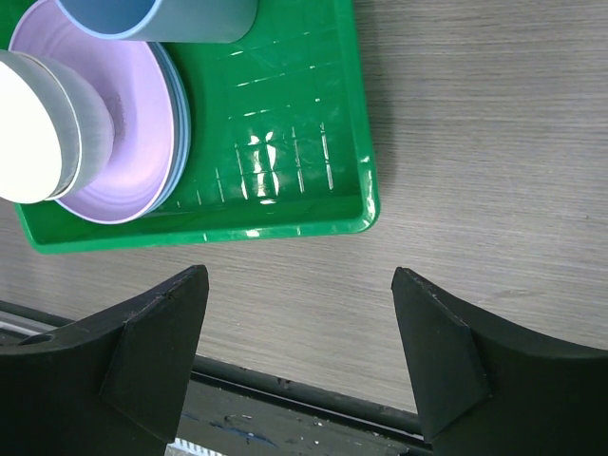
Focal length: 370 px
Range to the spot at pixel x=14, y=89? Reply in plain English.
Answer:
256 millimetres or so.
Estimate how far from the lens the spot at pixel x=581, y=78 is. Reply in plain English.
Answer:
Close to 246 millimetres.
What distance is the spot at pixel x=220, y=214 from the camera at? Reply in plain English.
Answer:
Roughly 354 millimetres from the viewpoint.
which of the spot at pixel x=442, y=326 and the spot at pixel x=21, y=188 does the camera see from farther away
Reply in plain English.
Answer:
The spot at pixel x=21, y=188 is deeper.
Depth of the spot at pixel x=100, y=264 from the viewer? Reply in plain English.
Answer:
Somewhere near 452 millimetres.
Report the depth value at the spot at pixel x=501, y=175. Reply in plain English.
Answer:
Its depth is about 279 millimetres.
